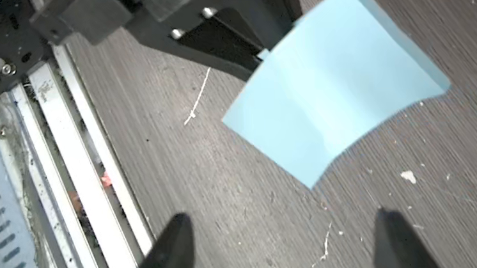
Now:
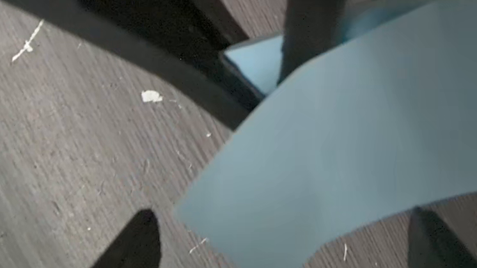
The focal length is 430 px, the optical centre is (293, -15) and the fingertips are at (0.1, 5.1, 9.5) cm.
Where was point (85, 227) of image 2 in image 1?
[237, 242]
